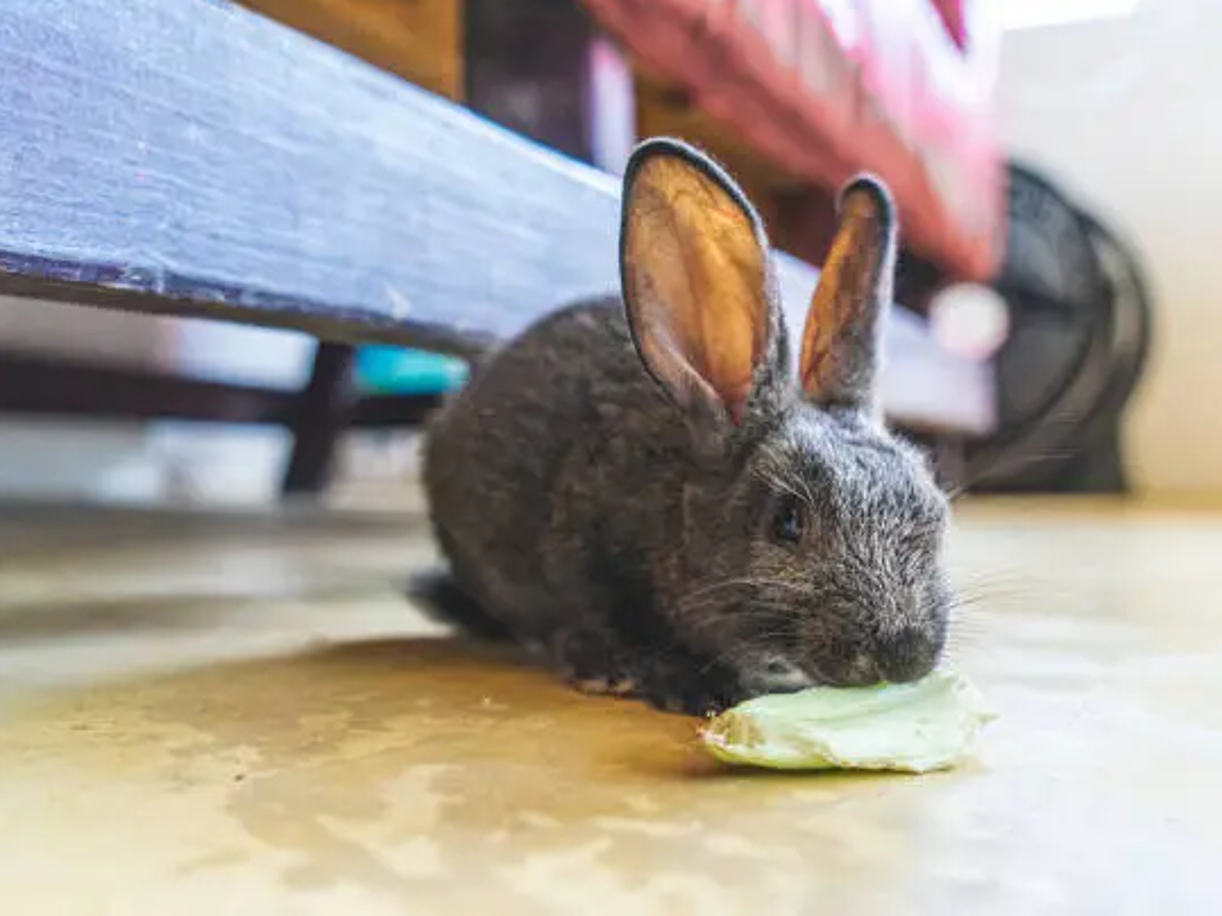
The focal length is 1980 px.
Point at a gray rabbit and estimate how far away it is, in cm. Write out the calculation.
Pixel: (697, 465)
Endpoints: (692, 710), (701, 157)
Apparent size = sqrt((701 - 692)^2 + (710 - 157)^2) = 553 px
True size ≈ 18.0 cm
Depth = focal length * true size / apparent size = 1980 * 18.0 / 553 = 64.4 cm
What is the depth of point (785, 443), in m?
0.632
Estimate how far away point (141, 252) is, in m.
0.658
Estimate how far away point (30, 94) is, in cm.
63.5
